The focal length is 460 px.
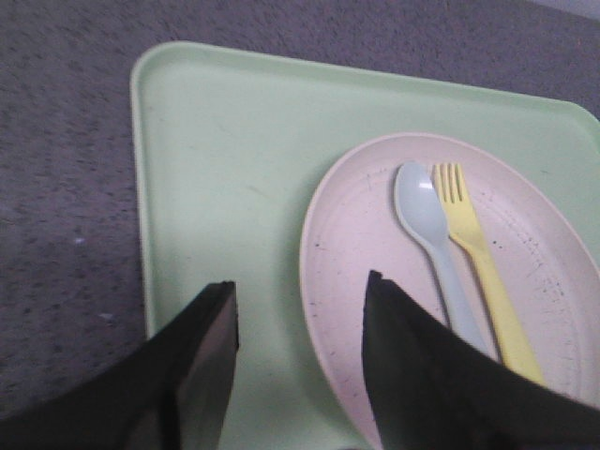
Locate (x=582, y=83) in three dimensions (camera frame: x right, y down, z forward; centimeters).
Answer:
(26.9, -11.5, 44.2)

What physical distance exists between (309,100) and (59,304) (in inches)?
7.01

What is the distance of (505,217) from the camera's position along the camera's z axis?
0.297m

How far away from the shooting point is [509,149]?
348mm

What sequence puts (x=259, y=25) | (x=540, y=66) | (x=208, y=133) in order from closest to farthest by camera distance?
(x=208, y=133) → (x=259, y=25) → (x=540, y=66)

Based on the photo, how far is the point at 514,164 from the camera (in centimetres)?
34.2

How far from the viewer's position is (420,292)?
0.830ft

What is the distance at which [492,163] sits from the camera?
29.0 cm

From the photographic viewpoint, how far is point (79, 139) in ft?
0.728

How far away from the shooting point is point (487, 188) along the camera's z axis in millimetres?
296

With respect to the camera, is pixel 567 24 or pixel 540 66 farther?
pixel 567 24

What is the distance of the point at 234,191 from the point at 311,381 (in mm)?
100

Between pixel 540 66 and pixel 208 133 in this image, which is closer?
pixel 208 133

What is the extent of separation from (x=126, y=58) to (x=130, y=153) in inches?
2.34

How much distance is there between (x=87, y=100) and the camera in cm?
23.2

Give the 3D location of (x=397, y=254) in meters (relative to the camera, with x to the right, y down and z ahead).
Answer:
(0.054, 0.028, 0.258)

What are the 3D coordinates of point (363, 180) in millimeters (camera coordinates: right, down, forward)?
(36, -14, 263)

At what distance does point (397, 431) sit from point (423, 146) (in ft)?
0.696

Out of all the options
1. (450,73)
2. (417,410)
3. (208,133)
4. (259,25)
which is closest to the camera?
(417,410)

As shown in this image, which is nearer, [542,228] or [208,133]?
[208,133]

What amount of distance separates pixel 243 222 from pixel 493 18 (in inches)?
13.45

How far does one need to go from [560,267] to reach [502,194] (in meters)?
0.056

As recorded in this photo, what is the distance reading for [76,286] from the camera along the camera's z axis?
0.634 feet
